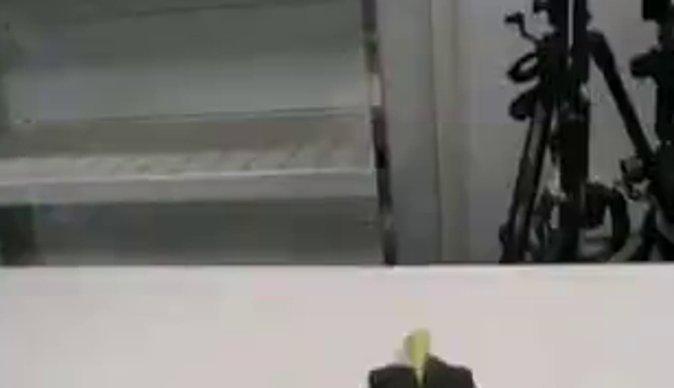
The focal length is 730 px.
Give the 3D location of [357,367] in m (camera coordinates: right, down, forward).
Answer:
(0.014, 0.107, 0.448)

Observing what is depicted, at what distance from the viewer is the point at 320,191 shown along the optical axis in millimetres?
1044

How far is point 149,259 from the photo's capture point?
5.142 ft

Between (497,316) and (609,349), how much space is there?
8.1 centimetres

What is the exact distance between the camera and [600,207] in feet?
3.327

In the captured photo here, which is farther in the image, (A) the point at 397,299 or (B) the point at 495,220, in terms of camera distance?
(B) the point at 495,220

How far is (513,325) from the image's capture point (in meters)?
0.470

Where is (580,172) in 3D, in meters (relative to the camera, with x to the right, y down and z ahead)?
(0.336, -0.030, 0.972)

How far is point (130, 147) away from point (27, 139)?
291 mm

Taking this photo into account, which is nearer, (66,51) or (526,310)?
(526,310)

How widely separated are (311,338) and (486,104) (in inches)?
43.84

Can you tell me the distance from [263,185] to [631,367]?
72.6 cm

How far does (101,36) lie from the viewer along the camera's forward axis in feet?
4.939

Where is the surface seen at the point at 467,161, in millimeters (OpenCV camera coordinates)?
(281, -69, 1540)

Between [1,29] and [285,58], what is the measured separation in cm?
60.4

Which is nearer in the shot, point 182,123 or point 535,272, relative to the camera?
point 535,272

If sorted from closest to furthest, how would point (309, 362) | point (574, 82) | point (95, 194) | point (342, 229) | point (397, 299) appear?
point (309, 362)
point (397, 299)
point (574, 82)
point (95, 194)
point (342, 229)

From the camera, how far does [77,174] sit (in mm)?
1215

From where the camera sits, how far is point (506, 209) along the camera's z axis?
1561mm

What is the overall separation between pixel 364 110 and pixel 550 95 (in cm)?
43.2

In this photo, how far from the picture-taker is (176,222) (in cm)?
154.0

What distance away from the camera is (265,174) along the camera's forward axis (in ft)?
3.519

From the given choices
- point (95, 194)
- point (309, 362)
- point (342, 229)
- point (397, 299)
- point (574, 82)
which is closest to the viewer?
point (309, 362)
